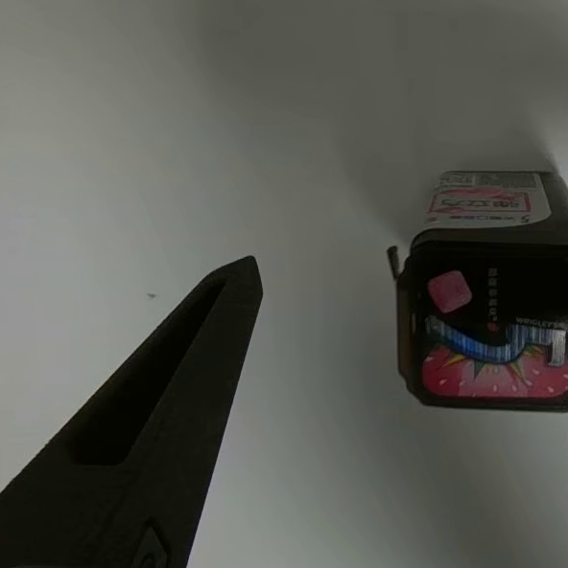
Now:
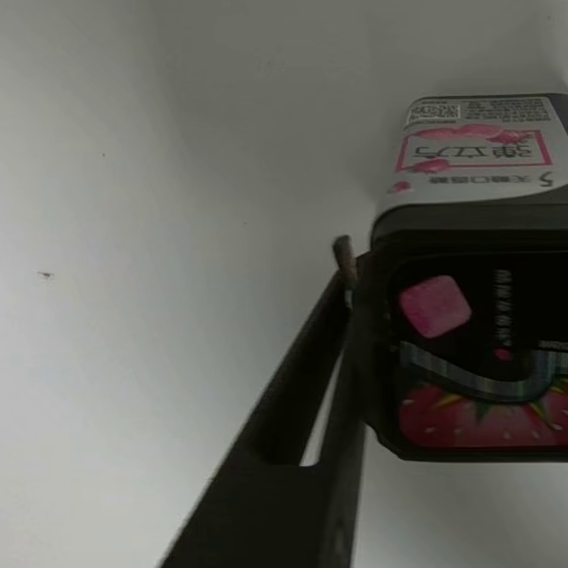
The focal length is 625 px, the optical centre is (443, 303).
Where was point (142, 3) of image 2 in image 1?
[255, 100]
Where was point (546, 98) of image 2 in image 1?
[536, 174]
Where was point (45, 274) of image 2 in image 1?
[150, 295]
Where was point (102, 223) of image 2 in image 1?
[202, 255]
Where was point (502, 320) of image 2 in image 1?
[491, 302]
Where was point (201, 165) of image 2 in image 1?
[282, 214]
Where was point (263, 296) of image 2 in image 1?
[317, 318]
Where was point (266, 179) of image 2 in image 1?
[328, 227]
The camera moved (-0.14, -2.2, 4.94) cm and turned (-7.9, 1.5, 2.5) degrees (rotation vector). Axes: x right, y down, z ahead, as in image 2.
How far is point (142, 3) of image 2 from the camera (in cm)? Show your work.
Match in image 1: (255, 100)
Lens distortion: small
With the camera's turn undone = (255, 100) rotated by (7.9, -1.5, -2.5) degrees = (215, 7)
Disparity in x = 215 − 142 = 73 px
Pixels from centre = 215 − 443 = -228 px
Depth = (focal length × move right − pixels from centre × move ahead) ÷ disparity = (625 × (-0.14) − (-228) × 4.94) ÷ 73 = (-87.5 − (-1126.32)) ÷ 73 = 1038.82 ÷ 73 = 14.2 cm
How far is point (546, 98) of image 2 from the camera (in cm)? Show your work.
Match in image 1: (536, 174)
Lens distortion: small
With the camera's turn undone = (536, 174) rotated by (7.9, -1.5, -2.5) degrees = (515, 78)
Disparity in x = 515 − 546 = -31 px
Pixels from centre = 515 − 443 = 72 px
Depth = (focal length × move right − pixels from centre × move ahead) ÷ disparity = (625 × (-0.14) − 72 × 4.94) ÷ (-31) = (-87.5 − 355.68) ÷ (-31) = -443.18 ÷ (-31) = 14.3 cm
